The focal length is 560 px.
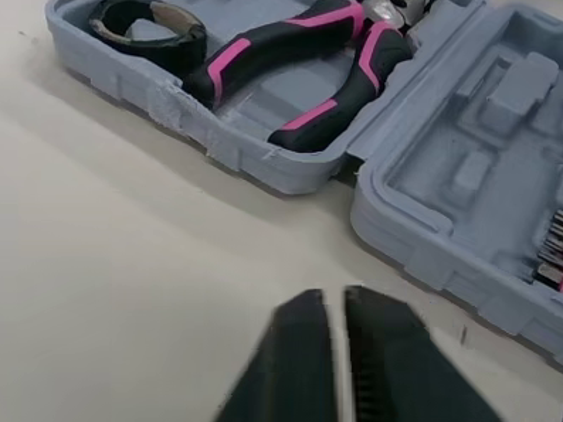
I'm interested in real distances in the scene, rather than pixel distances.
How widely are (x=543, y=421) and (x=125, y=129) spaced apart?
0.539 ft

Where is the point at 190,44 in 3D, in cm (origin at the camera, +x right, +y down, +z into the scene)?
(-3.4, -6.1, 21.2)

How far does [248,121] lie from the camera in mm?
210

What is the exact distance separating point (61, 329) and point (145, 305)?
2.2cm

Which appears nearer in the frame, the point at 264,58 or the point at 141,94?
the point at 141,94

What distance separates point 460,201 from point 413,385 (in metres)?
0.14

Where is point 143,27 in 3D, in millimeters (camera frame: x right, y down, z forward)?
(-54, -72, 226)

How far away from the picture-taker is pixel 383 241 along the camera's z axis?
172mm

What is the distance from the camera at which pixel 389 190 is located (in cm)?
17.5

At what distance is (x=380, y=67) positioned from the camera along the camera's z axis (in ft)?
0.77

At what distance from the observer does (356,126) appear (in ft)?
0.65

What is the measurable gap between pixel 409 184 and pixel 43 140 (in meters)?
0.12

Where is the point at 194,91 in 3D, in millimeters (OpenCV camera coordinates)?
(-29, -40, 193)

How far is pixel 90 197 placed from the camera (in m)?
0.18

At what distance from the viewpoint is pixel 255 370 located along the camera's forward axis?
0.07 m

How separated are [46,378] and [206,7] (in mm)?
175

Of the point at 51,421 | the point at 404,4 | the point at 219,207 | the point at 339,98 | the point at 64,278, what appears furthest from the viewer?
the point at 404,4

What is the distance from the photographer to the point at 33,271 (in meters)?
0.15

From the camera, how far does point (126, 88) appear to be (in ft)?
0.65

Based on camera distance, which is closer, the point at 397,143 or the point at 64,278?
the point at 64,278

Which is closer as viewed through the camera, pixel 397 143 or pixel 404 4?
pixel 397 143

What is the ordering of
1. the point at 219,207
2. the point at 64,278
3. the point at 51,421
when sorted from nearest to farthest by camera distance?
the point at 51,421 < the point at 64,278 < the point at 219,207

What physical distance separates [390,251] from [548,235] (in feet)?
0.20
